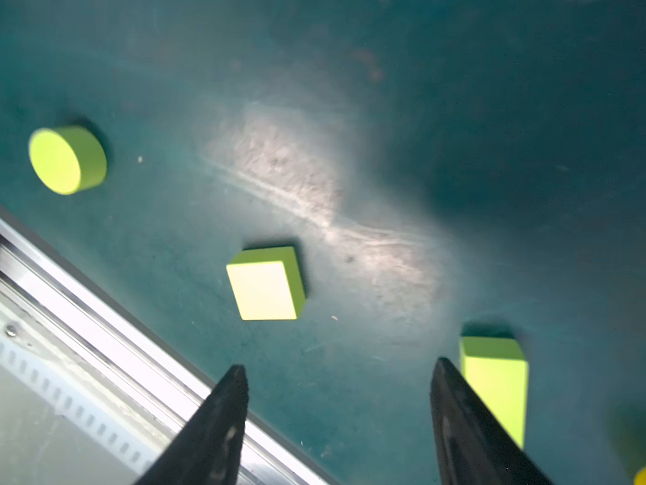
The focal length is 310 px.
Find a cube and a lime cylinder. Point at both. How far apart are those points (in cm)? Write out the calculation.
Cube: pixel (263, 272), depth ≈ 14.3 cm
Lime cylinder: pixel (68, 157), depth ≈ 14.9 cm
Offset in the image plane ≈ 10.8 cm
Depth offset = 14.9 - 14.3 = 0.6 cm
Total distance = √(offset in the image plane² + depth offset²) = √(10.8² + 0.6²) = 10.8 cm
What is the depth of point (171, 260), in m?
0.175
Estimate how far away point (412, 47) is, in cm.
11.5
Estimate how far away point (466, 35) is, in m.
0.110
